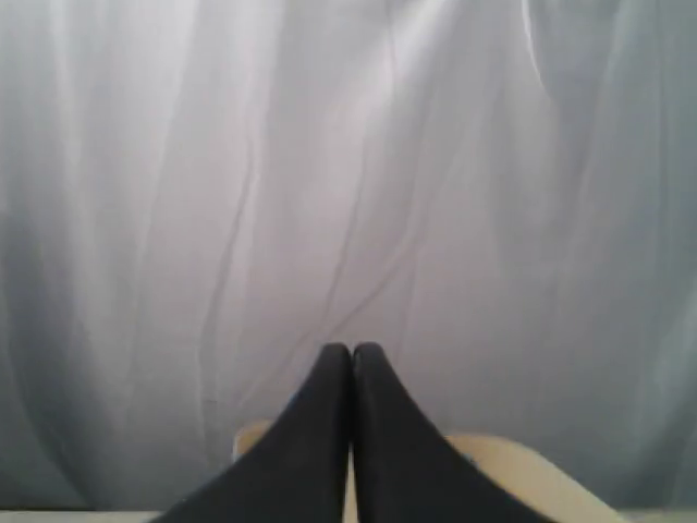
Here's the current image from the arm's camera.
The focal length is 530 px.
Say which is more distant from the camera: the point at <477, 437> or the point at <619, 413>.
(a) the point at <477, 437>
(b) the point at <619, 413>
b
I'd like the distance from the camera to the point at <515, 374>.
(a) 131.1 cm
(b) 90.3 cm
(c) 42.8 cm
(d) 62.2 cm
b
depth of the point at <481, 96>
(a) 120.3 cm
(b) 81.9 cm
b
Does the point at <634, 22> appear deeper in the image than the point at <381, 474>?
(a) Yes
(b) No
a
